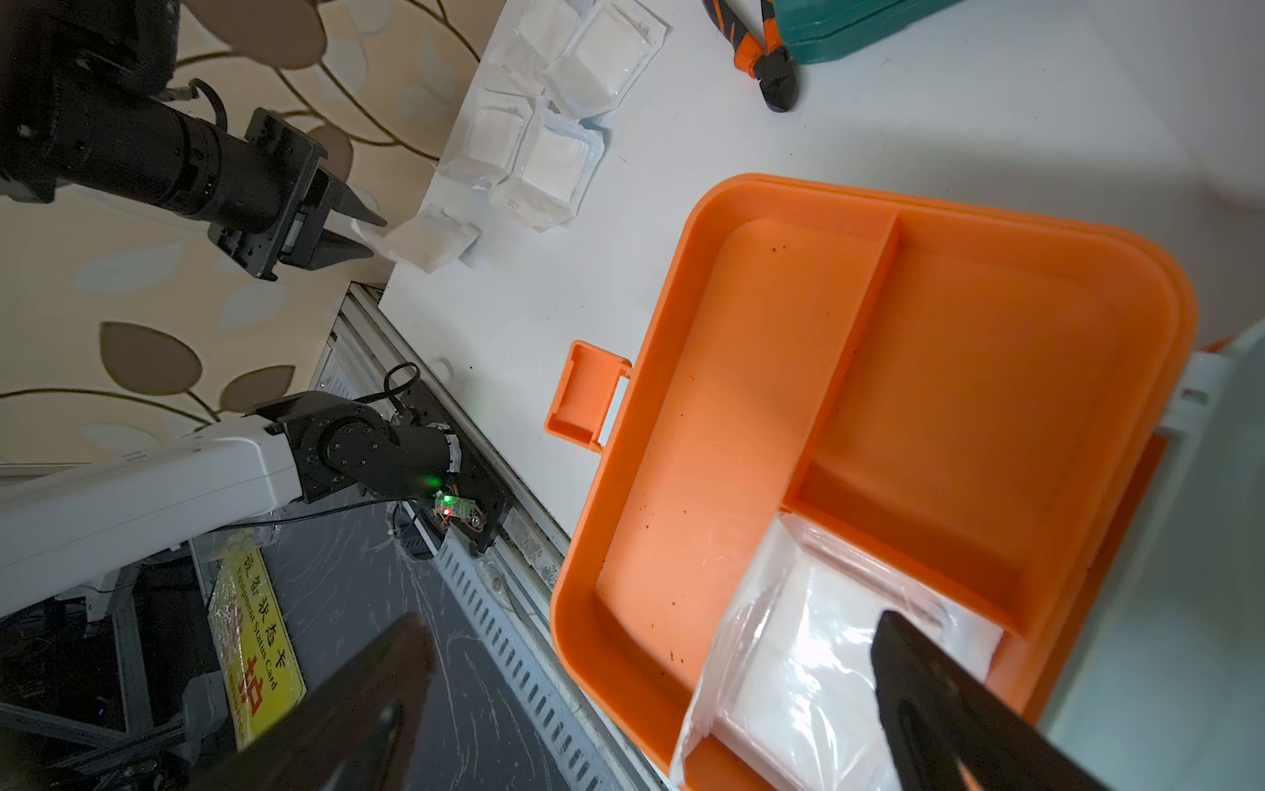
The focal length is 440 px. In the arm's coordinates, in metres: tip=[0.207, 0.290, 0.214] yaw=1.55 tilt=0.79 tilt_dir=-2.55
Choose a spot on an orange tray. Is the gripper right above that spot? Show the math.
Orange tray: at (959, 383)
Spot straight below the gripper: (750, 571)
Error right in the picture: about 0.069 m
Error up in the picture: about 0.062 m
Picture right, in the arm's axes = (cos(yaw), sin(yaw)) = (cos(1.55), sin(1.55)) = (0.021, 1.000)
Picture up, in the arm's axes = (-sin(yaw), cos(yaw)) = (-1.000, 0.021)
Move = error right * picture right + error up * picture up = 0.069 * (0.021, 1.000) + 0.062 * (-1.000, 0.021) = (-0.061, 0.070) m
Target = tip + move = (0.207, 0.290) + (-0.061, 0.070) = (0.146, 0.360) m
Length of the move = sqrt((-0.061)^2 + 0.070^2) = 0.093 m
Lined up (within 0.02 m)? 0.093 >= 0.02, so no
